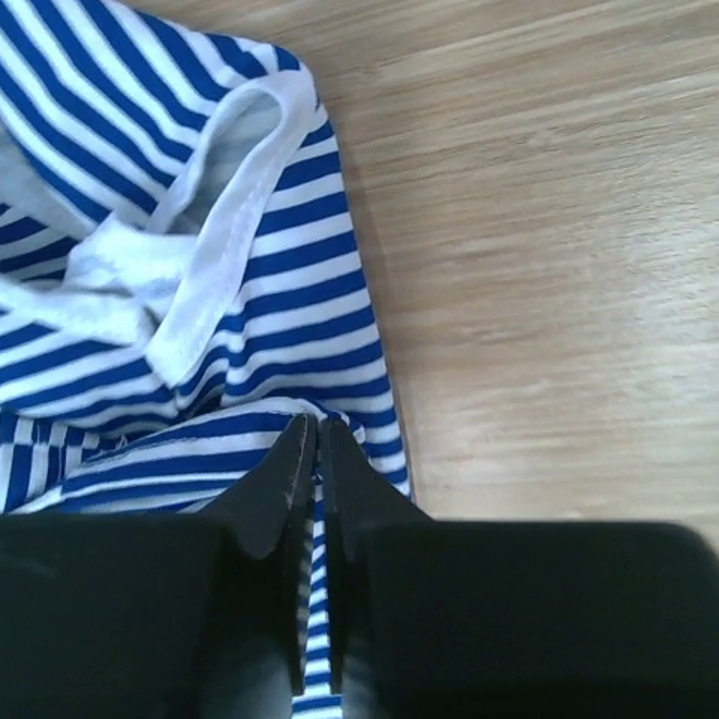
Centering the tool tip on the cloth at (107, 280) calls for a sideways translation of 5.5 centimeters to the left.
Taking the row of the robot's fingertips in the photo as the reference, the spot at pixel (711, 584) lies below it.
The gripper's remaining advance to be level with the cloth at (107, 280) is 3.2 centimeters.
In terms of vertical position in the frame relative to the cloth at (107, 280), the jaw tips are further down.
